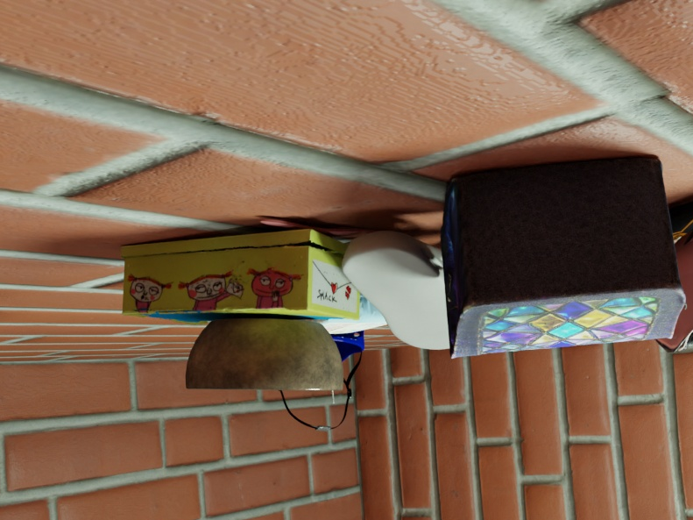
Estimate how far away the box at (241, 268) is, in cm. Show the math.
Endpoints: (122, 295), (358, 292)
Real size ≈ 24.4 cm
Size in the image = √((358 - 122)² + (295 - 292)²) = 236 px
Focal length ≈ 800 px
Distance from the camera = focal length · real size / size in the image = 800 · 24.4 / 236 = 82.7 cm
